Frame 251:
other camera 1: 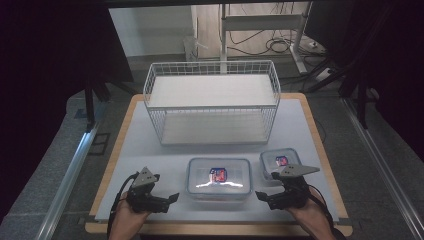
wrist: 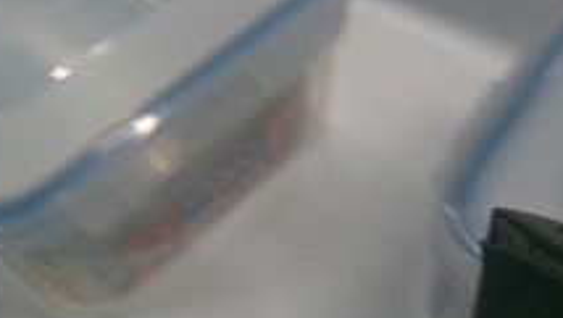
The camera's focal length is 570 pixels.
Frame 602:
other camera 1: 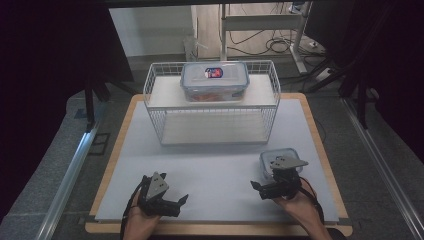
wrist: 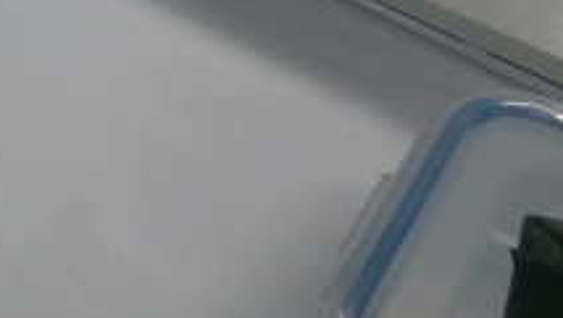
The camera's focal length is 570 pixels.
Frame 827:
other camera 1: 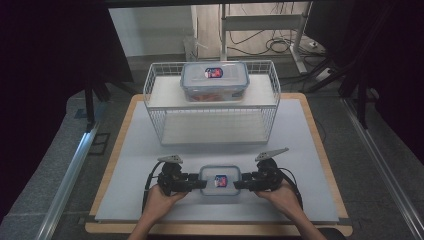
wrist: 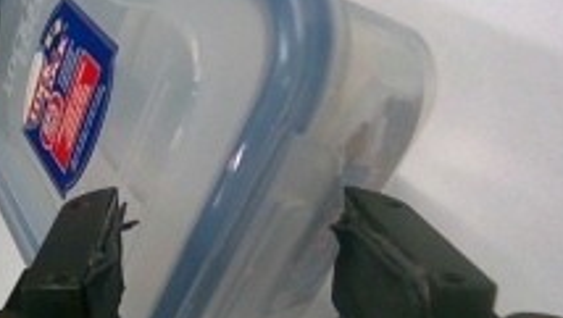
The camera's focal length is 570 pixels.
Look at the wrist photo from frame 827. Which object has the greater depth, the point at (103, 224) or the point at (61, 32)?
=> The point at (61, 32)
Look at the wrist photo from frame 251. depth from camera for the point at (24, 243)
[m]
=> Approx. 0.112 metres
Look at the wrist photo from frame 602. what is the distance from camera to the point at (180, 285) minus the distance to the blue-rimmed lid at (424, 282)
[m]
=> Approx. 0.048 metres
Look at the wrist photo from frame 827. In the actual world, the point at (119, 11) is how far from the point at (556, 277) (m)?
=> Approx. 0.107 metres
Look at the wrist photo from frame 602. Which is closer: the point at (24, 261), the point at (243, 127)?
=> The point at (24, 261)
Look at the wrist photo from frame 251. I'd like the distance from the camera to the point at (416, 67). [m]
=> Approx. 0.222 metres
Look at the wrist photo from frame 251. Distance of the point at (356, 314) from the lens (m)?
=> Approx. 0.165 metres
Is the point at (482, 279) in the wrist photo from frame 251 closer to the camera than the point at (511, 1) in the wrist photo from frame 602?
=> Yes
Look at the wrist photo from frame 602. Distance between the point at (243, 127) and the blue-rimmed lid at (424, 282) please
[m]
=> Approx. 0.103 metres
